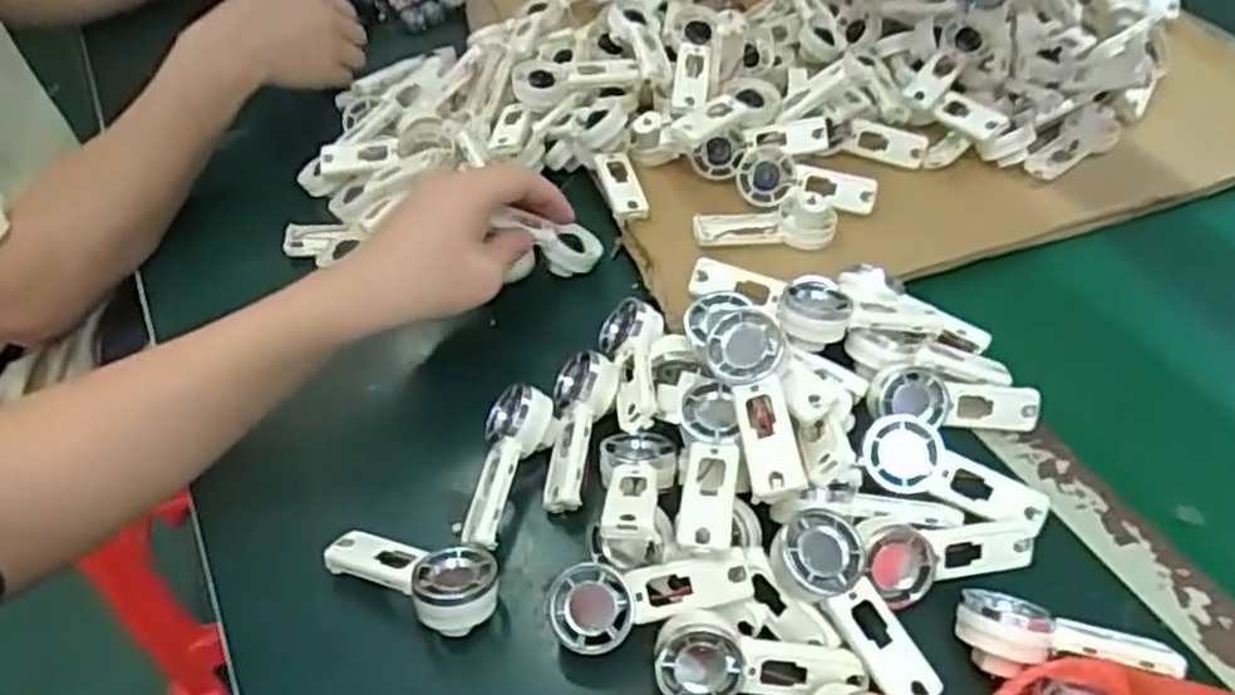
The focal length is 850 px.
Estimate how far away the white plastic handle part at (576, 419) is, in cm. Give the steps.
Opposite edges: (594, 350), (553, 513)
True size ≈ 9.2 cm
Apparent size = √((594 - 553)² + (513 - 350)²) = 168 px
Depth = focal length × true size / apparent size = 850 × 9.2 / 168 = 46.5 cm
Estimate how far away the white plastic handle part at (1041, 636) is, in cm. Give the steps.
Opposite edges: (956, 608), (1186, 676)
True size ≈ 10.6 cm
Apparent size = √((1186 - 956)² + (676 - 608)²) = 240 px
Depth = focal length × true size / apparent size = 850 × 10.6 / 240 = 37.5 cm
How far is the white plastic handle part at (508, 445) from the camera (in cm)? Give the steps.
Opposite edges: (529, 385), (490, 550)
True size ≈ 9.1 cm
Apparent size = √((529 - 490)² + (550 - 385)²) = 170 px
Depth = focal length × true size / apparent size = 850 × 9.1 / 170 = 45.5 cm
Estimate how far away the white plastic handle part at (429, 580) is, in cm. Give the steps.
Opposite edges: (325, 566), (498, 589)
True size ≈ 8.7 cm
Apparent size = √((498 - 325)² + (589 - 566)²) = 175 px
Depth = focal length × true size / apparent size = 850 × 8.7 / 175 = 42.3 cm
